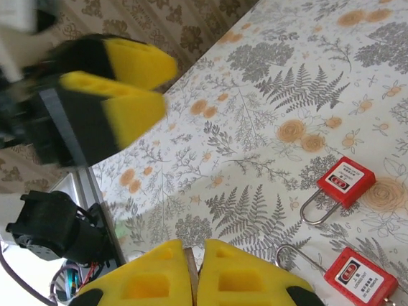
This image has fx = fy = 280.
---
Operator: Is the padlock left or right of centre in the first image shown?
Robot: Right
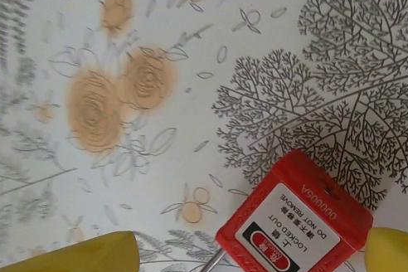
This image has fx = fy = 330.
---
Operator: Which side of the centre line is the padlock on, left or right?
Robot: Right
